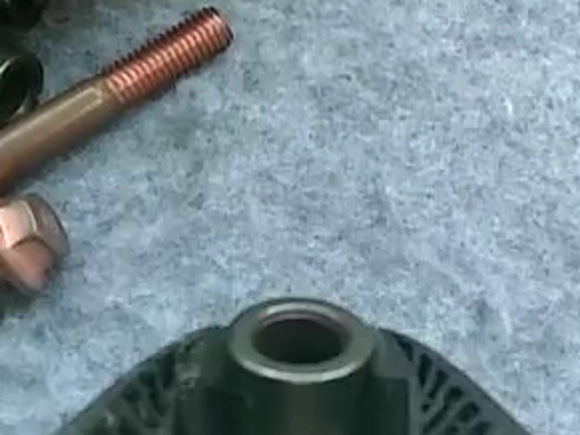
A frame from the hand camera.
Prompt: Find the depth of pixel <12, 246>.
[1] 0.120m [2] 0.169m
Response: 2

Prompt: What is the depth value of pixel <136, 226>?
[1] 0.370m [2] 0.183m
Response: 2

Prompt: What's the as-the-crow-flies distance from pixel <12, 246> to pixel <82, 92>?
[1] 0.065m [2] 0.033m
Response: 2

Prompt: What is the depth value of pixel <82, 92>?
[1] 0.056m [2] 0.326m [3] 0.101m [4] 0.182m
Response: 4

Prompt: For this photo, is pixel <124, 420> or pixel <329, 196> closer to the camera?
[1] pixel <329, 196> [2] pixel <124, 420>
Response: 2

Prompt: what's the real distance pixel <551, 332> to pixel <136, 226>
[1] 0.035m [2] 0.054m [3] 0.083m [4] 0.022m
Response: 3

